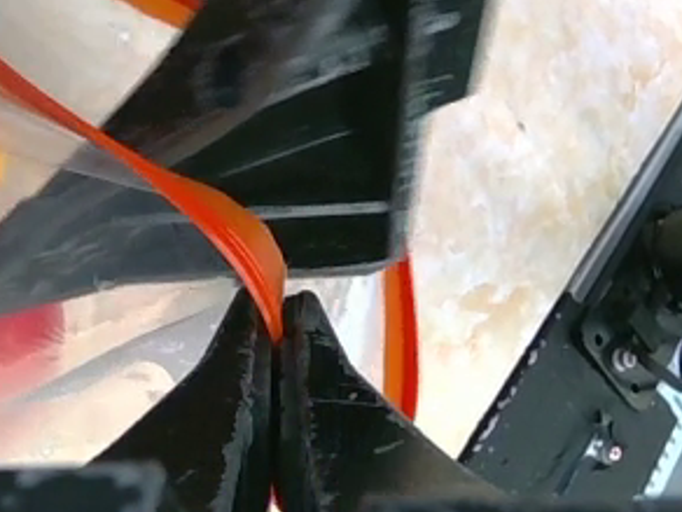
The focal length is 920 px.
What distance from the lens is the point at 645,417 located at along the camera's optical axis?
1.826ft

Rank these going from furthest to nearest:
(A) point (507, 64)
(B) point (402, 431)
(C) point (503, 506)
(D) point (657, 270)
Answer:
1. (D) point (657, 270)
2. (A) point (507, 64)
3. (B) point (402, 431)
4. (C) point (503, 506)

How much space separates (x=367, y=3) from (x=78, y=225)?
59mm

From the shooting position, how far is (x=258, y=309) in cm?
13.3

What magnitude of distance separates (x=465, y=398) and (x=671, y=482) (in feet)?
0.56

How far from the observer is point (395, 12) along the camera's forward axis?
0.11 meters

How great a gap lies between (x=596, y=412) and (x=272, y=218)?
1.373ft

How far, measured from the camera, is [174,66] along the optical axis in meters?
0.13

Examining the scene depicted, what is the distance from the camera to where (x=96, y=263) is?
0.15 metres

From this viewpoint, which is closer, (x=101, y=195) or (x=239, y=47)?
(x=239, y=47)

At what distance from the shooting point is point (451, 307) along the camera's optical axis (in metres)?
0.48

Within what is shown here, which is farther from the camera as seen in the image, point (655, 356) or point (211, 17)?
point (655, 356)

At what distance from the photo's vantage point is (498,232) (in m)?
0.51

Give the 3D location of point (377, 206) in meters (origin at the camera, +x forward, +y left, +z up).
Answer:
(0.152, -0.006, 0.008)

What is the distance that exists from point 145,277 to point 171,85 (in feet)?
0.14

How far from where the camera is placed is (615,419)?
540 mm

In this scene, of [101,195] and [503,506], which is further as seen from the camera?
[101,195]

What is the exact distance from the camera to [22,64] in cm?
35.7

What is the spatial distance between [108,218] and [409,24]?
5.8 cm

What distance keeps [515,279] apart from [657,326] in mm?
108

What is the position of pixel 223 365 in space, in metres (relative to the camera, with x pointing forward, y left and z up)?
(0.110, 0.014, -0.013)

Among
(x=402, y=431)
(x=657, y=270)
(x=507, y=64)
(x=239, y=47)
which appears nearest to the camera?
(x=402, y=431)

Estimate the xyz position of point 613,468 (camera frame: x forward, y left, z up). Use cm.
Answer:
(53.3, -15.2, -11.9)
